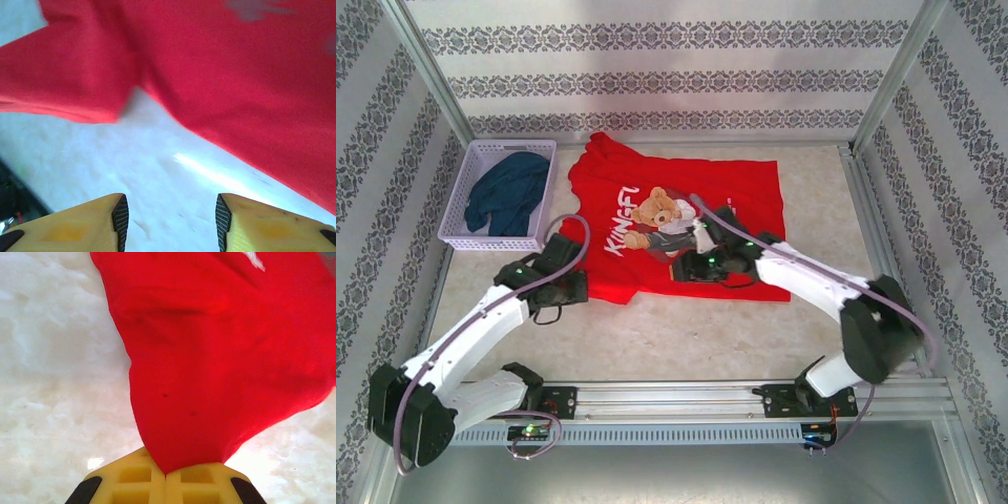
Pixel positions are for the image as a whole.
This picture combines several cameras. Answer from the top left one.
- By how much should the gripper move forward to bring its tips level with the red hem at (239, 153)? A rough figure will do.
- 8 cm
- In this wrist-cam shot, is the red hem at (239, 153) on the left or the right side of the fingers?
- right
